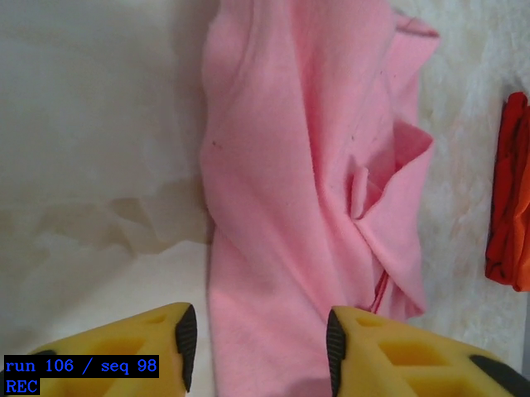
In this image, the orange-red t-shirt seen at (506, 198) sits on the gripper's right.
